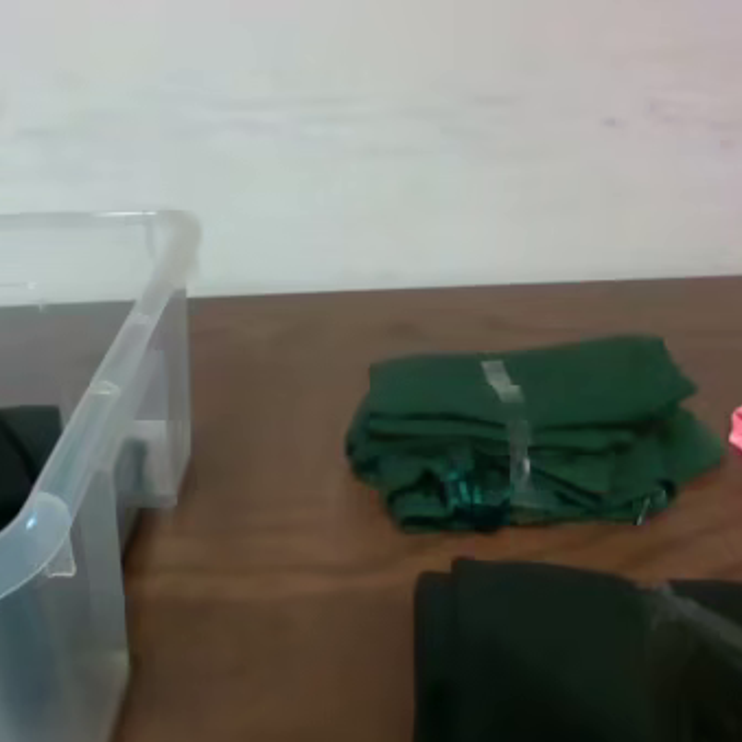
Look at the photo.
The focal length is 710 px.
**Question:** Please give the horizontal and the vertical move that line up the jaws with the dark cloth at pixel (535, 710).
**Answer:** right: 83 millimetres, down: 130 millimetres

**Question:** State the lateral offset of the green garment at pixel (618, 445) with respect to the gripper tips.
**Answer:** right: 158 millimetres

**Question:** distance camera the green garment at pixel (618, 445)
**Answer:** 349 millimetres

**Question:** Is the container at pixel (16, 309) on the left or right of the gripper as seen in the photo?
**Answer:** left

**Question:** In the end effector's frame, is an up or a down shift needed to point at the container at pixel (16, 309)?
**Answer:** down

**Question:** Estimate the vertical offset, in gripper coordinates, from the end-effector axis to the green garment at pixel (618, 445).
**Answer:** down: 98 millimetres

